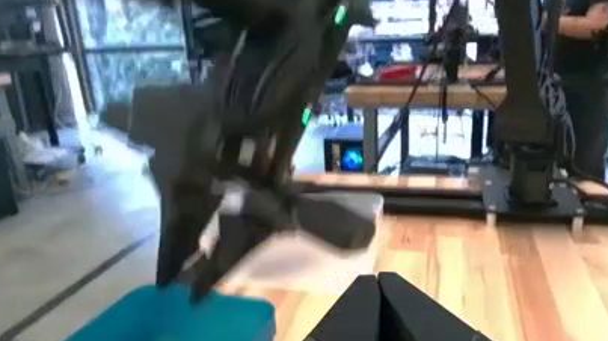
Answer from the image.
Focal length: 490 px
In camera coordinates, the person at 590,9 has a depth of 1.65 m.
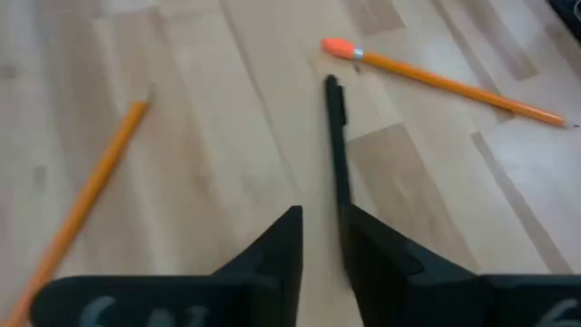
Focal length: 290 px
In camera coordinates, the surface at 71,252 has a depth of 0.16 m.
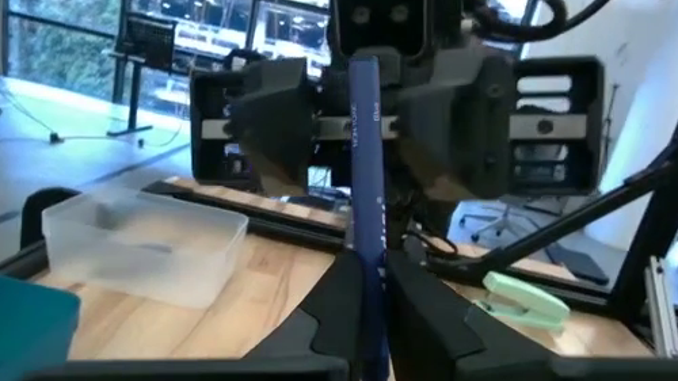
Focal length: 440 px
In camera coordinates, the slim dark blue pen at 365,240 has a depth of 0.10 m.
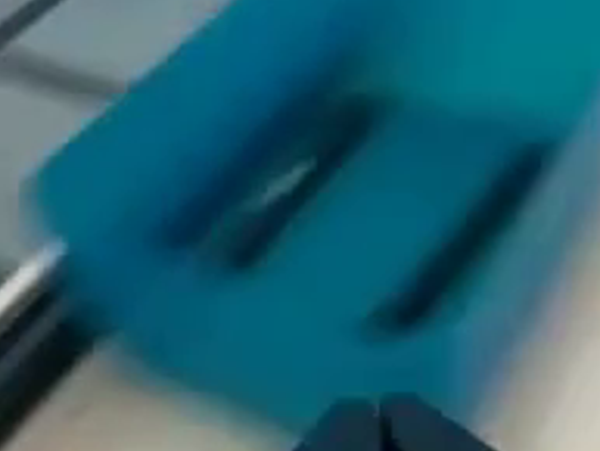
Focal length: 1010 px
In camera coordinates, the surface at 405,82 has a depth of 0.39 m.
